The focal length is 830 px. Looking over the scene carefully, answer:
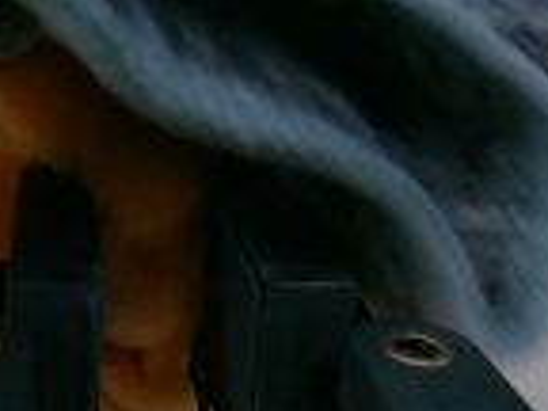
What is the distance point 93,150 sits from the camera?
0.286 feet

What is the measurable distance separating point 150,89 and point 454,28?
3.2cm

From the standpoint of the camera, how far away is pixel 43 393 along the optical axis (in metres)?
0.08

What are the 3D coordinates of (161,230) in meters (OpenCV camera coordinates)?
(-0.012, 0.003, 0.091)

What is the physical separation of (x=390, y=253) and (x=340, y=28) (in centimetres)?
2.4

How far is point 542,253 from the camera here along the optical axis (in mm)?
108

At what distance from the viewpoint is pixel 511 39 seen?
98mm

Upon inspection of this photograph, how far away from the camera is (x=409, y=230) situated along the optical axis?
0.320ft

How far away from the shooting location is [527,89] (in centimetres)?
9.5

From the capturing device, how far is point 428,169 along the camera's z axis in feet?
0.34

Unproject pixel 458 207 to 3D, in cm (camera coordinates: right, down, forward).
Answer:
(2.1, 0.0, 10.5)

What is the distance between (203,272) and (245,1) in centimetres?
3.0

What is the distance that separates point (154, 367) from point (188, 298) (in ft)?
0.03

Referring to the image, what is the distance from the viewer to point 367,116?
0.10 metres

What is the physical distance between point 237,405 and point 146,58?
3.6 centimetres

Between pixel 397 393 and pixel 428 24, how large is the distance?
39 millimetres

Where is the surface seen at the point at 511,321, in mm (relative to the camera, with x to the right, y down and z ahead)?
(28, 14, 113)

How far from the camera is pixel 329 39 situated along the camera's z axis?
9.1 cm
